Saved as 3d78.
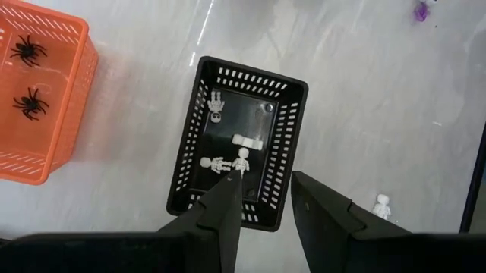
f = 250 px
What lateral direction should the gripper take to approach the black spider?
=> left
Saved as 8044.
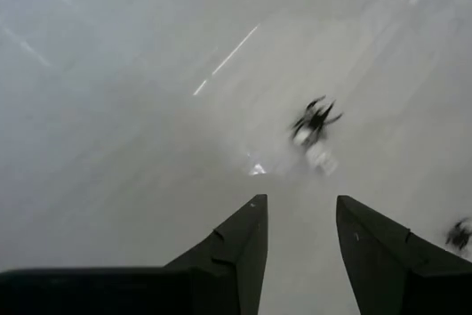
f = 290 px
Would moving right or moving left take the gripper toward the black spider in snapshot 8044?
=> right
